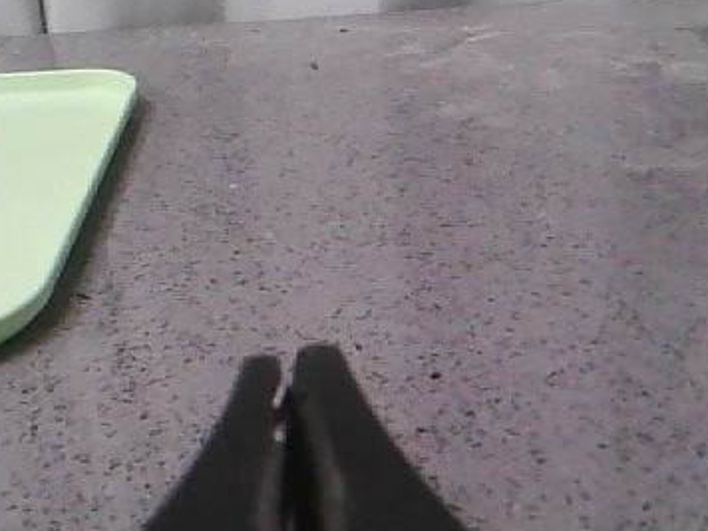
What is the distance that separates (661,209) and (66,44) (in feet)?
1.326

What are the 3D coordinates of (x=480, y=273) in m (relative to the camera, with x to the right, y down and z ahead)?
(0.043, 0.002, 0.340)

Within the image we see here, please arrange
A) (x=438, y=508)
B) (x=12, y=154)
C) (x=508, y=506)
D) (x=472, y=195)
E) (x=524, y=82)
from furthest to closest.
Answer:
(x=524, y=82), (x=12, y=154), (x=472, y=195), (x=508, y=506), (x=438, y=508)

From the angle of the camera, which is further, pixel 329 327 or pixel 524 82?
pixel 524 82

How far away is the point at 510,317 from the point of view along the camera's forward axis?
314 millimetres

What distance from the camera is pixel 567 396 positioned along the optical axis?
280 mm

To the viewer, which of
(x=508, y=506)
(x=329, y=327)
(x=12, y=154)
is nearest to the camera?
(x=508, y=506)

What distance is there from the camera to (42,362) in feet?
0.984

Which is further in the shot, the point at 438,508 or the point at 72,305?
the point at 72,305

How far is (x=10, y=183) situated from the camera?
1.363 ft

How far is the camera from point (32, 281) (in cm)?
32.2

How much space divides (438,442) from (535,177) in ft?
0.567

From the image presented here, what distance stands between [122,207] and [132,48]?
24.6 centimetres

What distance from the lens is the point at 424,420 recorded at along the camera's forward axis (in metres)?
0.272

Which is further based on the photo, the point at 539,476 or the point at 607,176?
the point at 607,176

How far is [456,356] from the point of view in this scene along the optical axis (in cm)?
29.7

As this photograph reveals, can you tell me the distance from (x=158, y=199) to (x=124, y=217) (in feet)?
0.064

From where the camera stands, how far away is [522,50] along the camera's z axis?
565 millimetres

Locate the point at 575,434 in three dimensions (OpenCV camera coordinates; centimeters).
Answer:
(5.7, 4.3, 26.6)

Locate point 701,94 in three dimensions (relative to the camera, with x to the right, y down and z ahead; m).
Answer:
(0.168, -0.084, 0.485)

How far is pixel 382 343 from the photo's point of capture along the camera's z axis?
304mm

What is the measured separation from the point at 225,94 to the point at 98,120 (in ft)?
0.237

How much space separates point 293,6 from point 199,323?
0.402 m
